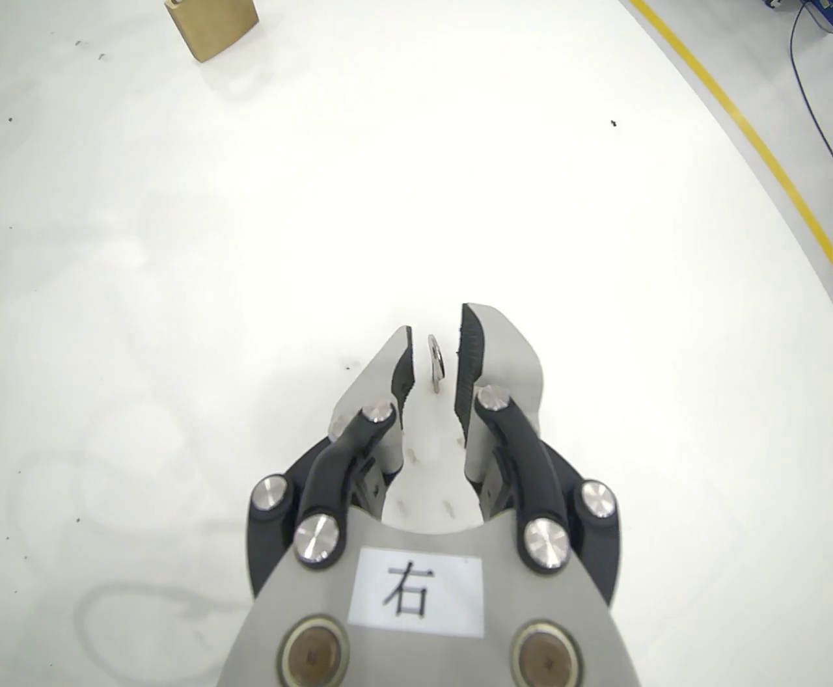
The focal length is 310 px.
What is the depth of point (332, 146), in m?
0.157
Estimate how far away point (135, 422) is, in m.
0.132
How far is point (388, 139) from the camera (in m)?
0.160
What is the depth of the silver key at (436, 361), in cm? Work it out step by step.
True size ≈ 2.5 cm
Endpoints: (433, 335), (439, 387)
Size in the image = √((439 - 433)² + (387 - 335)²) = 52 px
Depth = focal length × true size / size in the image = 310 × 2.5 / 52 = 14.9 cm
